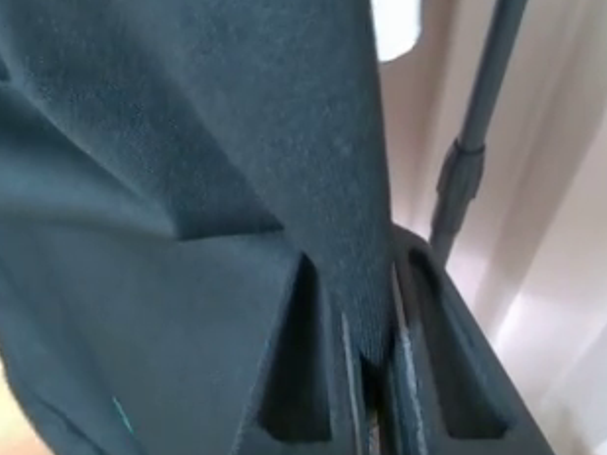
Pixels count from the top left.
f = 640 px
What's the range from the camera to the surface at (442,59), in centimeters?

83.6 cm

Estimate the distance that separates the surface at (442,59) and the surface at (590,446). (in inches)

26.7 in

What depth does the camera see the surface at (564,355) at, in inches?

38.5 in

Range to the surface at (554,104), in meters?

0.744 m

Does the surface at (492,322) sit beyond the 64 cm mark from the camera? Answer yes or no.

yes

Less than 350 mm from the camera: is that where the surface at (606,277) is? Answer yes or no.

no

